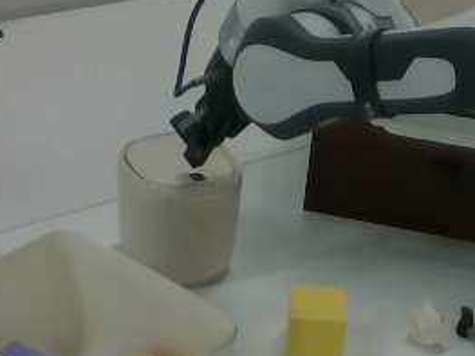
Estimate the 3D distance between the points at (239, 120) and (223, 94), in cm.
7.3
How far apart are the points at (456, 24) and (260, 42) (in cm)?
16.9
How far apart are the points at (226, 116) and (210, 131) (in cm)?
3.7
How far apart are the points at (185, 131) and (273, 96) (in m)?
0.235
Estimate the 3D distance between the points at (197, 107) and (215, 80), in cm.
4.3
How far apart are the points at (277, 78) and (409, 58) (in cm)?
12.0
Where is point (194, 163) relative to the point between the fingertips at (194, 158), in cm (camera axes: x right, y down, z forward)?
0.1, 0.7, -0.9
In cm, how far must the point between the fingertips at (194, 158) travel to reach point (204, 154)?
2.5
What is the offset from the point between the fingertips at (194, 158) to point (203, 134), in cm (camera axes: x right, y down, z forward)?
1.3, -2.1, -4.5
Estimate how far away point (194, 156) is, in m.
1.180
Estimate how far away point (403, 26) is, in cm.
93.8
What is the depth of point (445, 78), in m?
0.787
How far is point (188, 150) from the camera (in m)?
1.182
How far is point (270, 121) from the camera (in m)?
0.897
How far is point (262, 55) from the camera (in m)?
0.876
